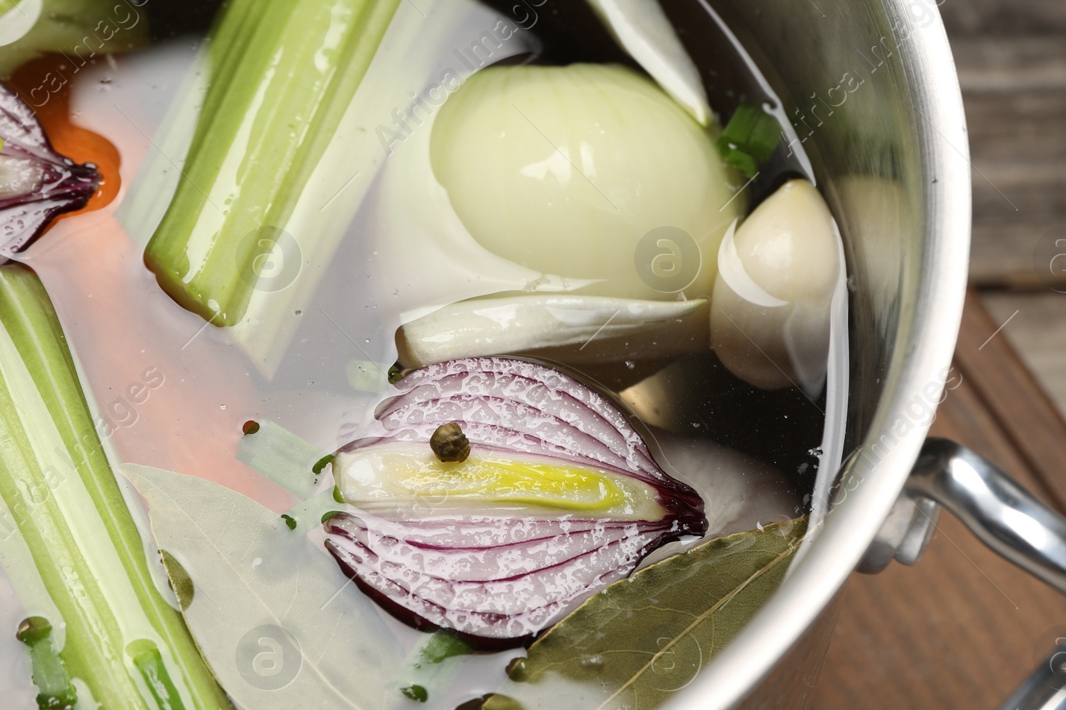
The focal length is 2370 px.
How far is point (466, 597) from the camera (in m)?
0.376
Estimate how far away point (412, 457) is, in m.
0.382
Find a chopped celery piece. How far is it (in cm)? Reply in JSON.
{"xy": [105, 597], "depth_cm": 37.3}
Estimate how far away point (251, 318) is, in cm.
40.4
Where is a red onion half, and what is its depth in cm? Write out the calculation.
Pixel: (501, 535)
Opposite edges: (328, 523), (687, 484)
Size in pixels = sqrt((687 - 328)**2 + (523 - 484)**2) = 361 px
Actual size ~ 5.8 cm
Depth = focal length * actual size / size in pixels = 2370 * 5.8 / 361 = 38.1 cm
